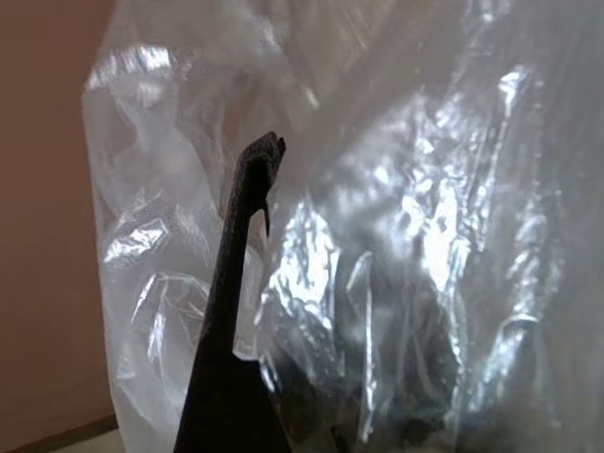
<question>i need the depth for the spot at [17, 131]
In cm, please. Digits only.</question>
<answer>67.7</answer>
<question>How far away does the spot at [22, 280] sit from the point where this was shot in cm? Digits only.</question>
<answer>72.7</answer>
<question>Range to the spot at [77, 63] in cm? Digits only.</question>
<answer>69.4</answer>
